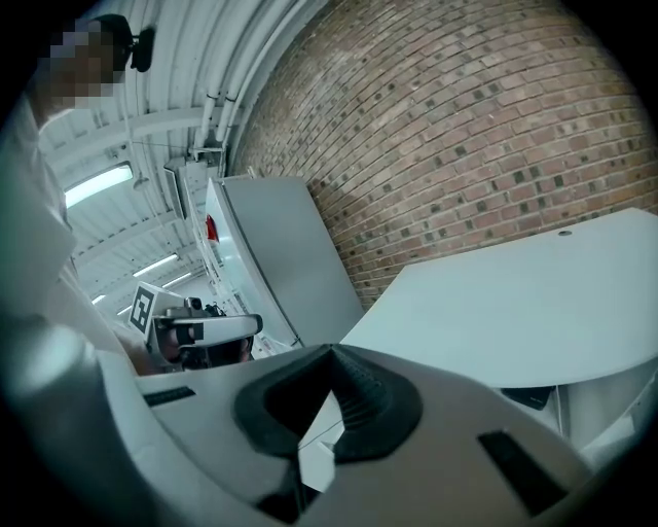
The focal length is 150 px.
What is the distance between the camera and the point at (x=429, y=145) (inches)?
19.3
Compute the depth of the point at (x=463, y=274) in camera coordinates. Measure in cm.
44.5
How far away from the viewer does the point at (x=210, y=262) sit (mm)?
1409
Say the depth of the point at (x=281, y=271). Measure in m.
0.716
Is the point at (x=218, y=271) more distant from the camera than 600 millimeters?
yes
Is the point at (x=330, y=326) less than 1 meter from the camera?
yes
